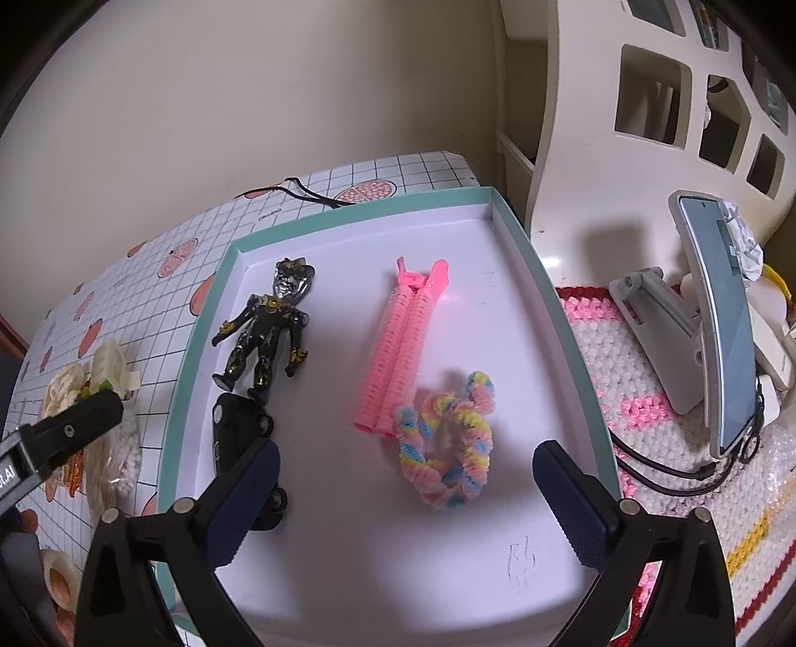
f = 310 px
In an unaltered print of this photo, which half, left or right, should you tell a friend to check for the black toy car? left
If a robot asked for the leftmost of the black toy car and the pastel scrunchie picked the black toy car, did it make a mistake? no
